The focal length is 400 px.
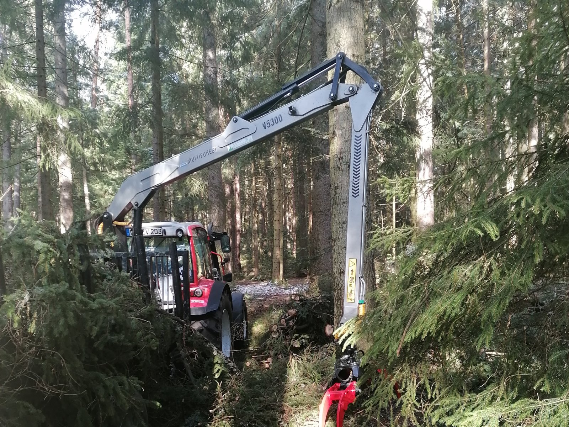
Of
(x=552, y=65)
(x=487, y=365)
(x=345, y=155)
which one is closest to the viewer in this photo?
(x=552, y=65)

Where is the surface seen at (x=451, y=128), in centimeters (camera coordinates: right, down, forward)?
(295, -149, 709)

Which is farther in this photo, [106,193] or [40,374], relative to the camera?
[106,193]

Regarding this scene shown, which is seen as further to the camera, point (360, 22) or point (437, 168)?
point (437, 168)

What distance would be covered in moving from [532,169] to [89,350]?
4026 mm

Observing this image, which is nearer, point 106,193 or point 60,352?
point 60,352

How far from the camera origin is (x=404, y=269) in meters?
3.29

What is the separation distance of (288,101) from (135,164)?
1094cm

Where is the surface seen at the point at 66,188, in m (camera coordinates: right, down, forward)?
(-5.34, -0.62, 9.81)

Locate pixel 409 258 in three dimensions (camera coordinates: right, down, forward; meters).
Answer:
(1.05, 0.38, 3.38)

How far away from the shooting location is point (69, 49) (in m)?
12.9

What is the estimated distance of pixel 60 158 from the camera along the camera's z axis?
915cm

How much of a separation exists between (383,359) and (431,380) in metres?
1.01

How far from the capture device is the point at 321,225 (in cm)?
966

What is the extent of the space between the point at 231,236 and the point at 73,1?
465 inches

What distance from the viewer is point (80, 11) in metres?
9.73

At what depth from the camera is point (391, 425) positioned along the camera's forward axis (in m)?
3.26

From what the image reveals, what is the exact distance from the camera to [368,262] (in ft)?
17.0

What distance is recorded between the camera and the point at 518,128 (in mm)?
3332

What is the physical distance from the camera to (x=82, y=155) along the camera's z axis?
30.9 ft

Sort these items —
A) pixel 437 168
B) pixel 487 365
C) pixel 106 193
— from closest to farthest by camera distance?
pixel 487 365 < pixel 437 168 < pixel 106 193

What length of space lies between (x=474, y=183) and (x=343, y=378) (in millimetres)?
2231

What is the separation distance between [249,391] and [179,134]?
8.96 metres
